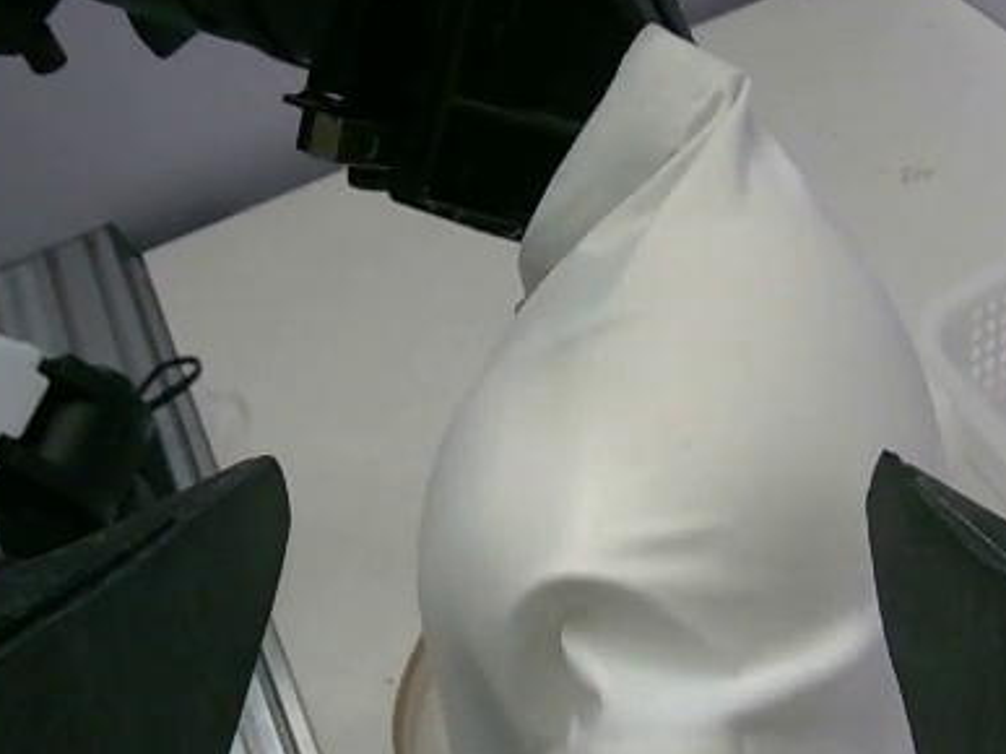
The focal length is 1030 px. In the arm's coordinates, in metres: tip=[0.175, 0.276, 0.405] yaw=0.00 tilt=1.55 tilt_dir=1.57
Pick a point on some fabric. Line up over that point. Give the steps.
Fabric: at (658, 659)
Where the gripper would land: (581, 524)
Error right in the picture ≈ 0.011 m
Error up in the picture ≈ -0.017 m
Picture right, in the arm's axes = (cos(yaw), sin(yaw)) = (cos(0.00), sin(0.00)) = (1.000, 0.000)
Picture up, in the arm's axes = (-sin(yaw), cos(yaw)) = (0.000, 1.000)
Move = error right * picture right + error up * picture up = 0.011 * (1.000, 0.000) + (-0.017) * (0.000, 1.000) = (0.011, -0.017) m
Goal = tip + move = (0.175, 0.276) + (0.011, -0.017) = (0.186, 0.259) m
Length of the move = sqrt(0.011^2 + (-0.017)^2) = 0.02025 m
Already lined up (within 0.02 m)? 0.02025 >= 0.02, so no
